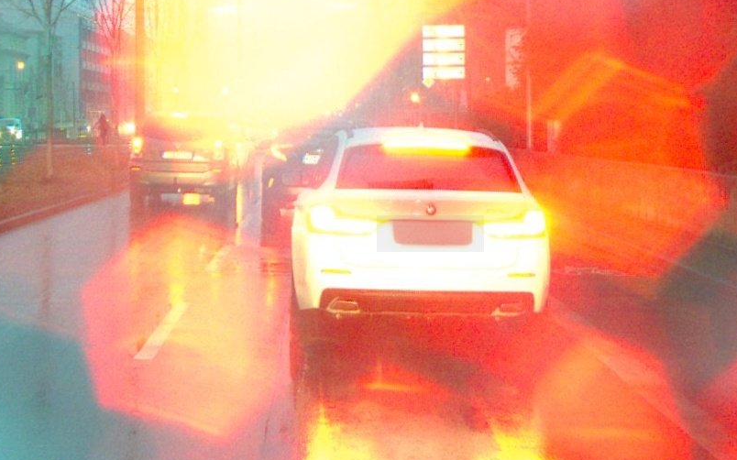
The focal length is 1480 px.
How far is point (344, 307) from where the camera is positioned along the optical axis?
979 centimetres

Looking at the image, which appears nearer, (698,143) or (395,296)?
(395,296)

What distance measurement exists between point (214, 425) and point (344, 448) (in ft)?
2.82

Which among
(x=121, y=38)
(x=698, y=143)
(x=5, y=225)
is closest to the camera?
(x=5, y=225)

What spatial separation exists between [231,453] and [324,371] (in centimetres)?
77

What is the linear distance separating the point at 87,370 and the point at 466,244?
8.39 ft

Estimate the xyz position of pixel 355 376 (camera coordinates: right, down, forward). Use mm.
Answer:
(-87, 902, 9683)

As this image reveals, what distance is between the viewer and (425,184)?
9.78 metres

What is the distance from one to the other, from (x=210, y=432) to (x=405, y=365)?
132 centimetres

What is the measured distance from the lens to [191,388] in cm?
965

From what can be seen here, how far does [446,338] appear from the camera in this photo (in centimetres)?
977

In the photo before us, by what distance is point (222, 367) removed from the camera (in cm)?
963

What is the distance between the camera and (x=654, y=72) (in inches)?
1012

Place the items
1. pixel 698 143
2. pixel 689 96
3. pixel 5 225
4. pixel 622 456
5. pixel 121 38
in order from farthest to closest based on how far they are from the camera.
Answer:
pixel 121 38, pixel 698 143, pixel 689 96, pixel 5 225, pixel 622 456

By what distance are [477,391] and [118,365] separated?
2.32 metres

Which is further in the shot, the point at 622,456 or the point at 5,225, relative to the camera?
the point at 5,225

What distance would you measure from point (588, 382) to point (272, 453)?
2116mm

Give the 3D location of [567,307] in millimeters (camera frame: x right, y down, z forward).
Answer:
(1309, 484, 9779)

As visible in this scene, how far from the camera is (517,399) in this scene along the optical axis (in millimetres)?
9736

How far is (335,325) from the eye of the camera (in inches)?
384

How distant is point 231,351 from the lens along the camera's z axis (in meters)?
9.73

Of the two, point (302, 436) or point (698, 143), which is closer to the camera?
point (302, 436)

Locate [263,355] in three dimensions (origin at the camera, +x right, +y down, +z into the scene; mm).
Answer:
(-685, 778, 9684)
